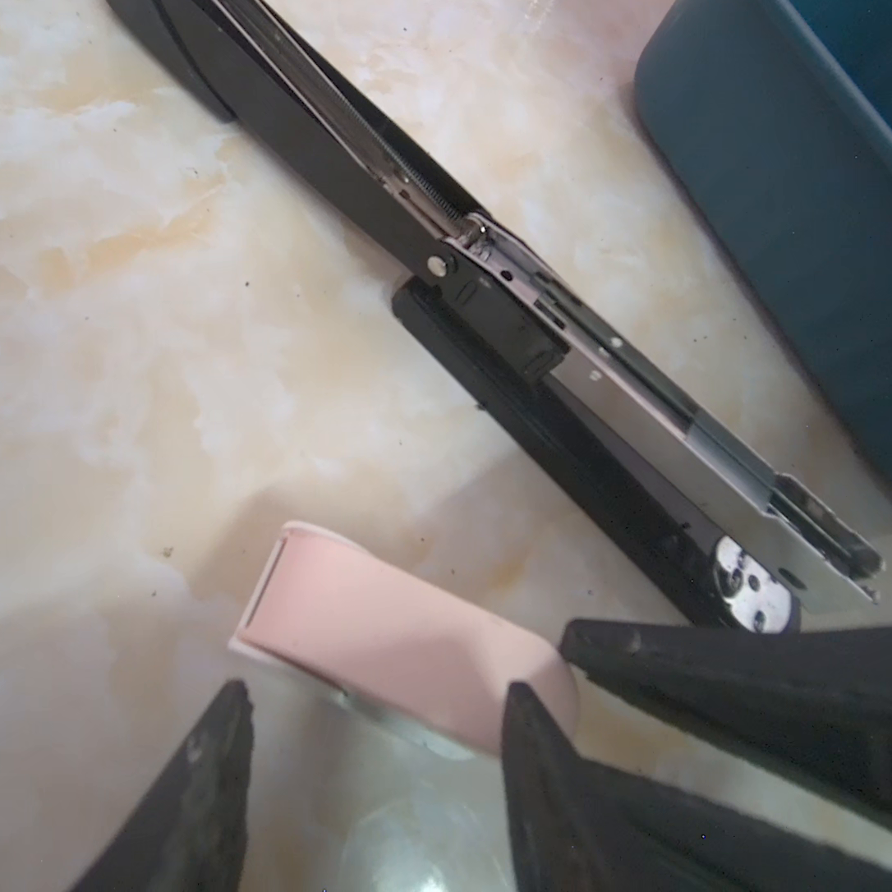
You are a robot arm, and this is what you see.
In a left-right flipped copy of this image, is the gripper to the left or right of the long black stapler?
Right
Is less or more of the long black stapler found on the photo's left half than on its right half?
Less
